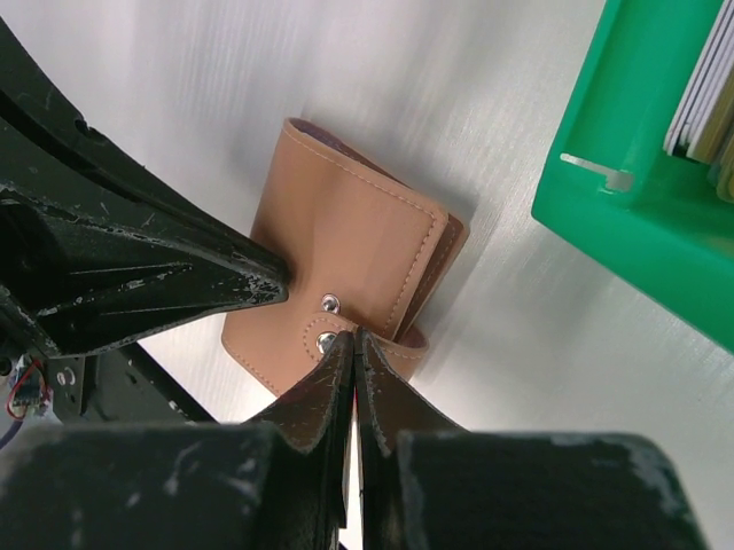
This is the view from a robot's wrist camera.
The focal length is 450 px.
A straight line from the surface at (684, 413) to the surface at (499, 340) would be 2.1 in long.
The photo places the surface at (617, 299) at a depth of 5.0 in.
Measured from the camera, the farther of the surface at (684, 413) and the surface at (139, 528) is the surface at (684, 413).
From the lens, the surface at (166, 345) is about 10.4 in away.
